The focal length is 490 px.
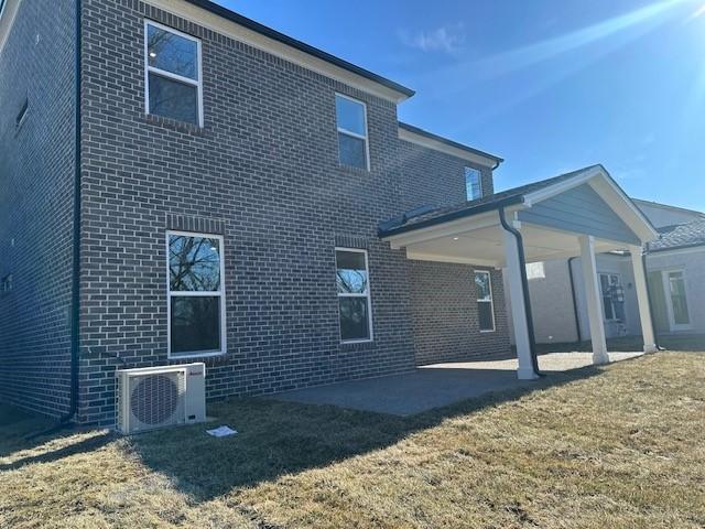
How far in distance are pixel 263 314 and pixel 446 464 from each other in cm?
485

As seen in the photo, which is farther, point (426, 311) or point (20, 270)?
point (426, 311)

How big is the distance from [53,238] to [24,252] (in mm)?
2338

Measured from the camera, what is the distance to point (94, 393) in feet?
20.8

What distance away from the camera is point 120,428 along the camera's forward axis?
5.82 meters

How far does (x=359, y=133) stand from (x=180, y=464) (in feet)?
27.1

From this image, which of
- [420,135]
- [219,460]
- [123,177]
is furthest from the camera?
[420,135]

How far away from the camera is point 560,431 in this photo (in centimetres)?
511

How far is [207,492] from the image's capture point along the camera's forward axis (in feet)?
12.3

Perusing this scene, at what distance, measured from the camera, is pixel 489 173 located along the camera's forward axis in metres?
17.0

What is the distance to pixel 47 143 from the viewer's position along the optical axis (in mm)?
8258

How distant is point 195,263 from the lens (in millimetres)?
7746

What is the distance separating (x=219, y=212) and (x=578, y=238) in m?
8.11

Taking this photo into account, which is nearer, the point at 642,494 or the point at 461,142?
the point at 642,494

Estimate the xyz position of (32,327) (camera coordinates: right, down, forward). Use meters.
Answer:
(-5.71, 1.13, 8.74)

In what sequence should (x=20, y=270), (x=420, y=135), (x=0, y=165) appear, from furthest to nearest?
(x=420, y=135), (x=0, y=165), (x=20, y=270)

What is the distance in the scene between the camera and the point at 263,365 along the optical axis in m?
8.21

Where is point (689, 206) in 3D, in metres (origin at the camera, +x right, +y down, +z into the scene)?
(19.24, -3.31, 28.02)

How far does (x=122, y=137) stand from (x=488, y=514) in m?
6.79

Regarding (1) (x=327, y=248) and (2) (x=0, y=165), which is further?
(2) (x=0, y=165)

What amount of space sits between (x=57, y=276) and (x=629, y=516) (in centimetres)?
767

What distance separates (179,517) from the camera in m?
3.35

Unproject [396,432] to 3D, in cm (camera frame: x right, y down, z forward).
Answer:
(46, 179, 521)
